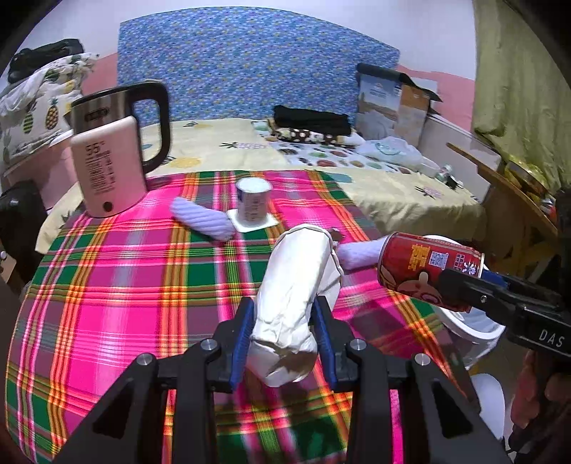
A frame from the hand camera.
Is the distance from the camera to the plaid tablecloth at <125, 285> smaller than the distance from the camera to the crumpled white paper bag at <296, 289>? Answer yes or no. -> No.
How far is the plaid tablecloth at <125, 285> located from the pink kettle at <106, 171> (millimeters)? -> 195 millimeters.
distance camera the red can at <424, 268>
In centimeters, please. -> 12.9 centimeters.
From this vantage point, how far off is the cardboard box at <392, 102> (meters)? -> 0.958 meters.
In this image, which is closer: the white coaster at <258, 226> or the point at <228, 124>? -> The white coaster at <258, 226>.
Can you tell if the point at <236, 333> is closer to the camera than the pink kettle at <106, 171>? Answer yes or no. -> Yes.
